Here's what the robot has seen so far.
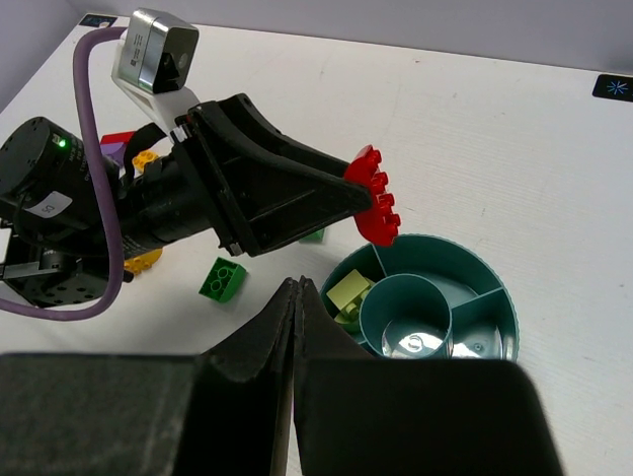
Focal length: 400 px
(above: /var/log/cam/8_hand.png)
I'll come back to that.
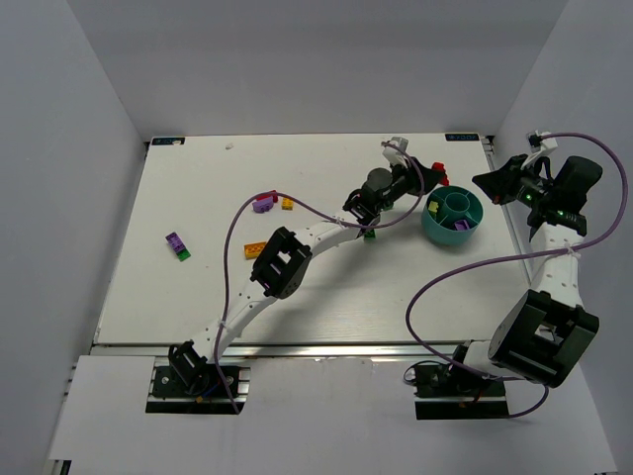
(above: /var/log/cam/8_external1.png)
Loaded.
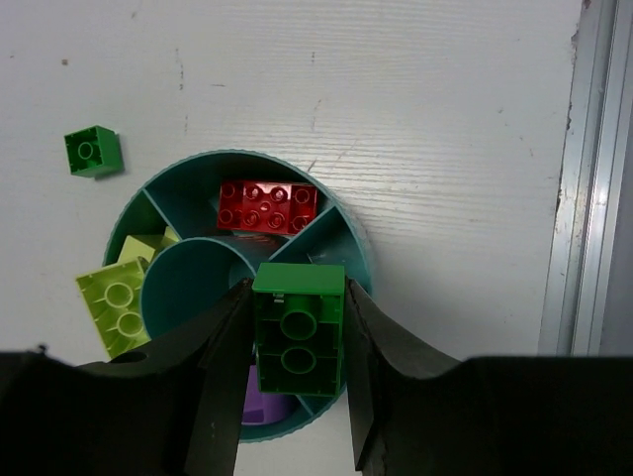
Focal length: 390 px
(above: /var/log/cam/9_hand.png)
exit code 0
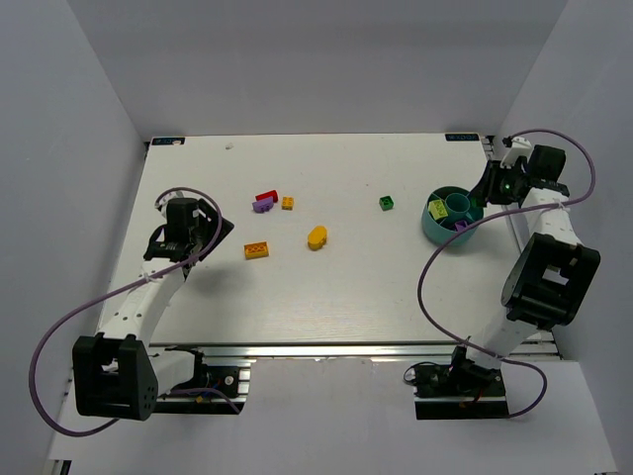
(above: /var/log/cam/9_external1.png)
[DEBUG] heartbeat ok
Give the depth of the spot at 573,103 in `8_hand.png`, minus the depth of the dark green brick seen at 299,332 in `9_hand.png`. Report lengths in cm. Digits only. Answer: 29.8
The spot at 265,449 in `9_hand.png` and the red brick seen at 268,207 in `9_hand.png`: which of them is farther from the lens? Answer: spot at 265,449 in `9_hand.png`
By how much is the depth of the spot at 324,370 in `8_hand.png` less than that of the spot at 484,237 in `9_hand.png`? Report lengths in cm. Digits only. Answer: 22.4
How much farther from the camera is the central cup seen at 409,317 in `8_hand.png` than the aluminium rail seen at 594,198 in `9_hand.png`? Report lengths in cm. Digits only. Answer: 9.6
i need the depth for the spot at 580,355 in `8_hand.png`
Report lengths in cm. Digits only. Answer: 33.1
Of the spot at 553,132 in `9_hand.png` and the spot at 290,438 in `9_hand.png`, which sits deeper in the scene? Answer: spot at 290,438 in `9_hand.png`
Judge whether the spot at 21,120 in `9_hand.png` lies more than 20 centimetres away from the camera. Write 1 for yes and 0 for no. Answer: 1
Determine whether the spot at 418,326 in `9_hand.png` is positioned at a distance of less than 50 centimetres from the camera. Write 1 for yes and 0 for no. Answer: 1
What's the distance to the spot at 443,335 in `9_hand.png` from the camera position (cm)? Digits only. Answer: 26.5
